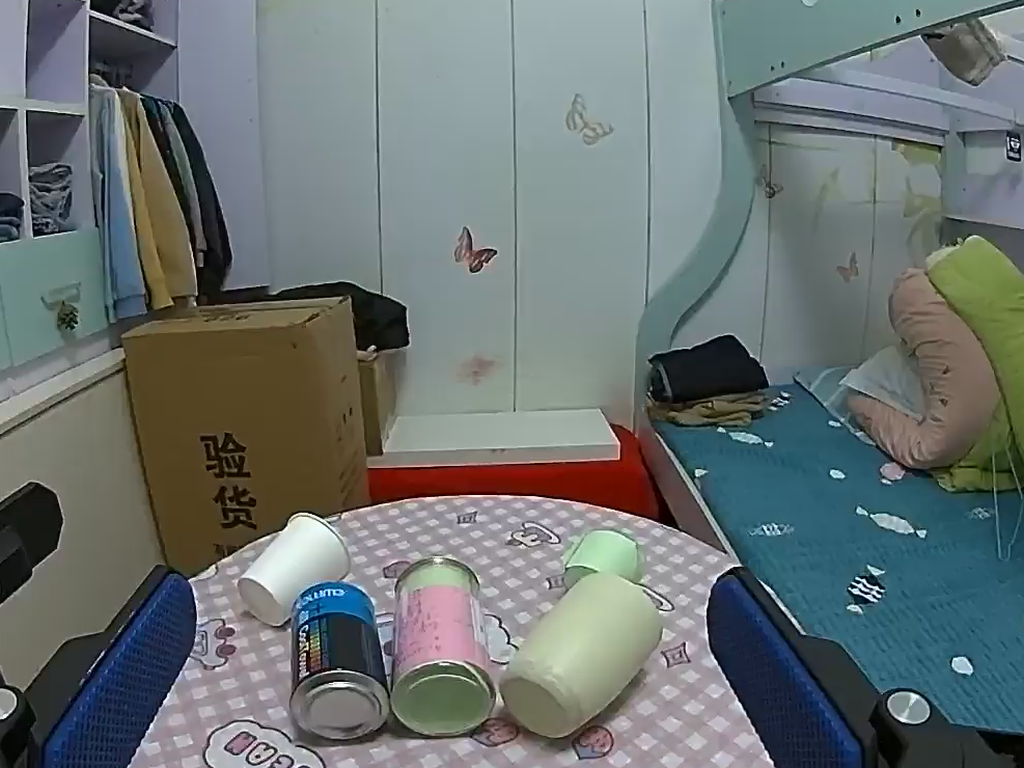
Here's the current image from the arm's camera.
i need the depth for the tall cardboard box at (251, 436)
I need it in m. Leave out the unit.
1.265

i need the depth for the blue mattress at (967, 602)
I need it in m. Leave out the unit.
0.777

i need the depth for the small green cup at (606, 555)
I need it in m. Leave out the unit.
0.505

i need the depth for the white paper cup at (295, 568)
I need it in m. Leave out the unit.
0.519

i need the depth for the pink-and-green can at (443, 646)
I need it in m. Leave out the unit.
0.388

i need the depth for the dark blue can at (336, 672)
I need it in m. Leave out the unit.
0.370

